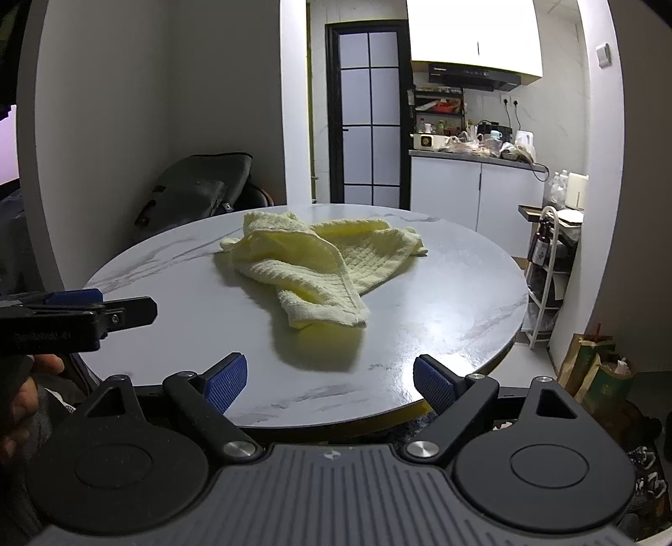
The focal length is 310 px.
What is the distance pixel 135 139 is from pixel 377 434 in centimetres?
113.8

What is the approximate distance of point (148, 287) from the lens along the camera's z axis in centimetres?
30.3

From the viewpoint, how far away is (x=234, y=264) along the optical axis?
336 mm

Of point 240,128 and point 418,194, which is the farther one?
point 418,194

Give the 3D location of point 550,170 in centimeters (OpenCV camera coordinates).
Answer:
(182.5, -95.2, 201.3)

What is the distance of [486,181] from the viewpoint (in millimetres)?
1857

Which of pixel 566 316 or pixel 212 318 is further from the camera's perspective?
pixel 566 316

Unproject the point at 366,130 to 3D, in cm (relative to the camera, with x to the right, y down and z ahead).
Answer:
(29.1, -133.5, 246.2)

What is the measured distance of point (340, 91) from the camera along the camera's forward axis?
2.35 meters

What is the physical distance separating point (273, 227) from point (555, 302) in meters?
1.35

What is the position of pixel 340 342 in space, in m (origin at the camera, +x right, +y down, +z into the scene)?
(0.006, 0.040, 0.215)

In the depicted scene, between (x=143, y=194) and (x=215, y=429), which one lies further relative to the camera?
(x=143, y=194)

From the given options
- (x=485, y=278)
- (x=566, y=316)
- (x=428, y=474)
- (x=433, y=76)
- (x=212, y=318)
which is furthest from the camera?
(x=433, y=76)

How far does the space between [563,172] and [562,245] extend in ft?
4.55

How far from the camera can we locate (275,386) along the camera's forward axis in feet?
0.57

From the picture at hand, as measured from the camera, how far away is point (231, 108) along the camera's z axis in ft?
3.06

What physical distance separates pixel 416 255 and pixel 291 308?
203 millimetres

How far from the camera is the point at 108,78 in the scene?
640 millimetres

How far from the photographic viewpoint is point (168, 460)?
47mm

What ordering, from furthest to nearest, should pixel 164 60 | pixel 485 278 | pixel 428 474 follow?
pixel 164 60, pixel 485 278, pixel 428 474

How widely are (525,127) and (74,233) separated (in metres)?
2.92

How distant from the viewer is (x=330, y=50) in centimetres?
214.5

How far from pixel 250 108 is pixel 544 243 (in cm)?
128.1
